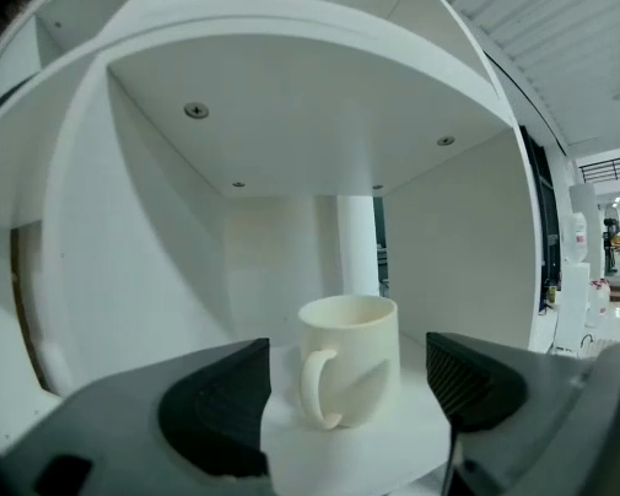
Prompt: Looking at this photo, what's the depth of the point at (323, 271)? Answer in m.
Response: about 0.383 meters

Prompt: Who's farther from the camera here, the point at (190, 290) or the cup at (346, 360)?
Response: the point at (190, 290)

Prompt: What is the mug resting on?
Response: The mug is resting on a white shelf.

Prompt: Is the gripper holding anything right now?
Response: No, the gripper is open and isn't holding anything.

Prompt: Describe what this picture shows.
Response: A gripper with black pads on its two fingers reaches into a white shelf unit toward a cream-coloured mug, with part of a bright room visible at the right.

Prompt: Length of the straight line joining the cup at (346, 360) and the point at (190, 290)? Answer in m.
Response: about 0.141 meters

